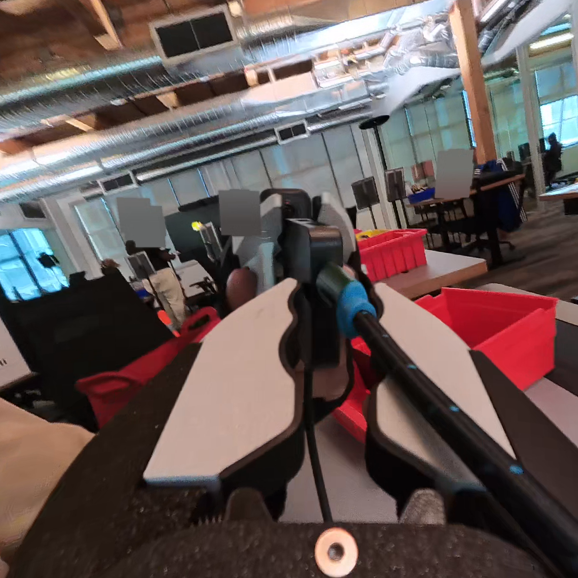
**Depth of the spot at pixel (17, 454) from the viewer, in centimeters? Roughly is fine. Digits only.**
33

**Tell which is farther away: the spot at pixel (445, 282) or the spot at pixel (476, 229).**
spot at pixel (476, 229)

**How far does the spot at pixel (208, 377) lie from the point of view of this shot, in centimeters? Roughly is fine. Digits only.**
9

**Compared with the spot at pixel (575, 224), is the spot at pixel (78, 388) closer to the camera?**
Yep

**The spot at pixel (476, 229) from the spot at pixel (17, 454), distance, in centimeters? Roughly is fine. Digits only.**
404

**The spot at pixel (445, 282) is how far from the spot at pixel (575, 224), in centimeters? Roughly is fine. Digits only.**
434

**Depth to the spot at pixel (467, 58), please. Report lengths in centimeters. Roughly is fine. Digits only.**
396

